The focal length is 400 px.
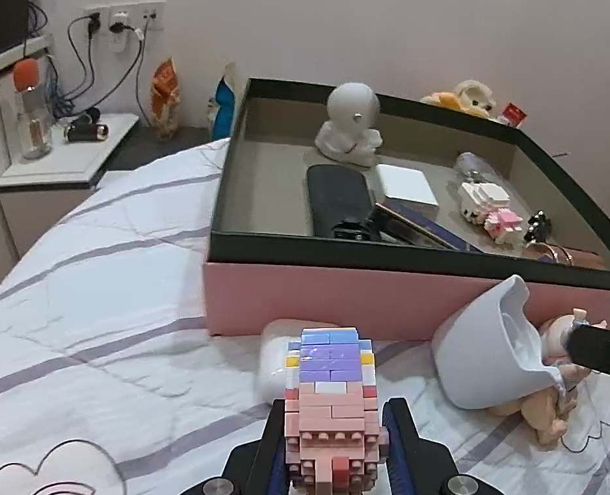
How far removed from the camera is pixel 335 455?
89 millimetres

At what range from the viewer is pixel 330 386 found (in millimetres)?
100

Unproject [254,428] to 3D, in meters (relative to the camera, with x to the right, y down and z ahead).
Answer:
(-0.022, 0.073, 0.151)

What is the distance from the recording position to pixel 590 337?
0.134m

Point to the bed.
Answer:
(84, 349)

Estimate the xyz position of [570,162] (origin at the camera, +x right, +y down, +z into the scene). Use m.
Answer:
(0.971, -0.356, 1.237)

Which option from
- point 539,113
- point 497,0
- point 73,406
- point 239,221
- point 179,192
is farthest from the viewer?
point 539,113

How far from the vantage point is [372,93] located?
317 millimetres

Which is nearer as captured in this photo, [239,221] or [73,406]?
[73,406]

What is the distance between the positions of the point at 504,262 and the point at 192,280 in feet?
0.529

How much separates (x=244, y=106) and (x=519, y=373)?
0.871 ft

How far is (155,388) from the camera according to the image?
0.518ft

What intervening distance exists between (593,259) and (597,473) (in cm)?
13.6

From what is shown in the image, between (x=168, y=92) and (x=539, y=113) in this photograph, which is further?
(x=539, y=113)

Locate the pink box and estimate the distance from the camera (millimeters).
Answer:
[410, 297], 181 millimeters

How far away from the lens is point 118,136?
3.178 feet

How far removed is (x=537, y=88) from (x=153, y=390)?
135.8 centimetres

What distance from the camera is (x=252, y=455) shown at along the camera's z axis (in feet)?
0.288

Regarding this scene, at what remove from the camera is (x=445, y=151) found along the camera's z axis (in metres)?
0.378
